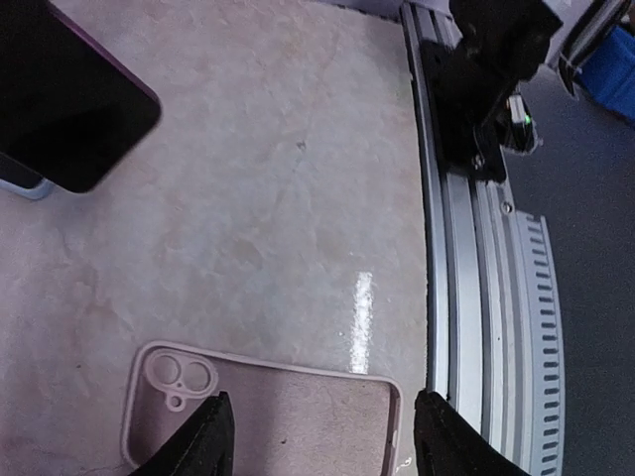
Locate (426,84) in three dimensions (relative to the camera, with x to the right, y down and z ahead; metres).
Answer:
(0.111, -0.159, 0.327)

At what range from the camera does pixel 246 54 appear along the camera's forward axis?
29.4 cm

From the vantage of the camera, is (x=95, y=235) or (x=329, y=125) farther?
(x=329, y=125)

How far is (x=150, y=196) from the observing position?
216 millimetres

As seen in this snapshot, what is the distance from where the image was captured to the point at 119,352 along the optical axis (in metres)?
0.17

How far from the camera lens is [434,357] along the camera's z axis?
211 mm

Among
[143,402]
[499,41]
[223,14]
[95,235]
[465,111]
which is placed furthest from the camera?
[223,14]

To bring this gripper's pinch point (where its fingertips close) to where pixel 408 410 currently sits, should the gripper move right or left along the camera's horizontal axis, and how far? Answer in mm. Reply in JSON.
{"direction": "right", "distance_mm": 54}

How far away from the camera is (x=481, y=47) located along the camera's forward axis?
0.24 m

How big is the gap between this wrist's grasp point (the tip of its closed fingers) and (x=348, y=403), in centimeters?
10.5

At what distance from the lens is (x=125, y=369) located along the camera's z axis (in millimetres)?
169

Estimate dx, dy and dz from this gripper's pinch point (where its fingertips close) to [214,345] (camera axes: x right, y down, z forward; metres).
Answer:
(-0.060, 0.010, 0.093)

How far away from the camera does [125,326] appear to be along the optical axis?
0.588 ft

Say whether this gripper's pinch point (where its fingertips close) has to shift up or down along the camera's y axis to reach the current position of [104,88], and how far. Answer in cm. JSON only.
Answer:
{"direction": "up", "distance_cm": 11.5}

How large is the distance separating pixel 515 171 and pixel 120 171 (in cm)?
34.3

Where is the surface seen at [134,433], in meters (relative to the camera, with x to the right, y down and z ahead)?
(-0.102, 0.108, 0.154)

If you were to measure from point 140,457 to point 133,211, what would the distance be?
6.00 inches

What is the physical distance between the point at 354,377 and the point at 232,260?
0.335 feet

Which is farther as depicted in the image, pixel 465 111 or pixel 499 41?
pixel 465 111

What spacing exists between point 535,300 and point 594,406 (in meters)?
0.12

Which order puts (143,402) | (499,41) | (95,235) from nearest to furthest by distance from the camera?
(143,402)
(95,235)
(499,41)

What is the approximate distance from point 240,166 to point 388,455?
0.21 metres

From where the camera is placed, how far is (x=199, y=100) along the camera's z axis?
0.26 metres

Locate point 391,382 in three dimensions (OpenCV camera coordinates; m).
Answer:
(0.044, 0.087, 0.198)

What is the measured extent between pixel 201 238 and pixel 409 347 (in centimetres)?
14.8

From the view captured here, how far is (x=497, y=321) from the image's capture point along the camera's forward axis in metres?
0.23
